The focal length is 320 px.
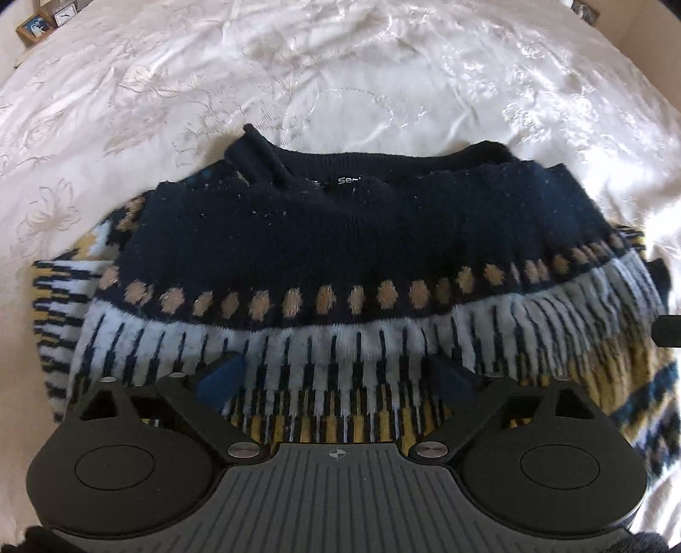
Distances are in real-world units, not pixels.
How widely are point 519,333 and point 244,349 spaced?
0.412 feet

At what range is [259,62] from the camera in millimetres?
231

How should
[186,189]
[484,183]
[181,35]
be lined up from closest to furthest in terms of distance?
[186,189] → [484,183] → [181,35]

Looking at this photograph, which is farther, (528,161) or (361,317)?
(528,161)

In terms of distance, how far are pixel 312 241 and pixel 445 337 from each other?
0.074 meters

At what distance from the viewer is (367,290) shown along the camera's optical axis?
0.138m

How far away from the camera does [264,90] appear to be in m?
0.208

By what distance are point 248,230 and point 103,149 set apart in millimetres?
158

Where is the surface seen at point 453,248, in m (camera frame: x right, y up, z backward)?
(0.057, 0.017, -0.149)

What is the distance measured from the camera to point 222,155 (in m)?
0.171

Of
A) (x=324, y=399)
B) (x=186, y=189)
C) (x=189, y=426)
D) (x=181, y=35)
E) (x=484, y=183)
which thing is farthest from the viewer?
(x=181, y=35)

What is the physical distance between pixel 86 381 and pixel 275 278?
0.340 feet

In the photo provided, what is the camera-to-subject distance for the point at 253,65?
227 millimetres

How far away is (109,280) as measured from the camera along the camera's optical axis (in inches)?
4.82

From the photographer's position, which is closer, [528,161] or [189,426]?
[189,426]

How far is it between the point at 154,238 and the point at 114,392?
0.085m

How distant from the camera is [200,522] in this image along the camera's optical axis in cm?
3.8

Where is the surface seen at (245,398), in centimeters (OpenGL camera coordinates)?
(-3.7, -4.7, -12.0)

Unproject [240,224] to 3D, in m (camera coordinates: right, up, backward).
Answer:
(-0.046, 0.028, -0.145)

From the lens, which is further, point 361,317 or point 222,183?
point 222,183

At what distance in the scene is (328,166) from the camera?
17.6 cm

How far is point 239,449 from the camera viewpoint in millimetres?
61
